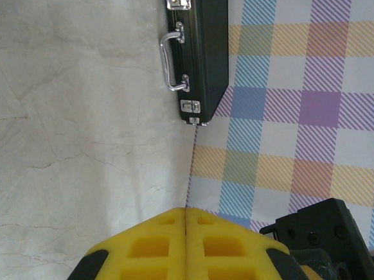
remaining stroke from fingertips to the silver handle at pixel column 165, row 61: 38.1 cm.
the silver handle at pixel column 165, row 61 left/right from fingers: 3.1 cm to the left.
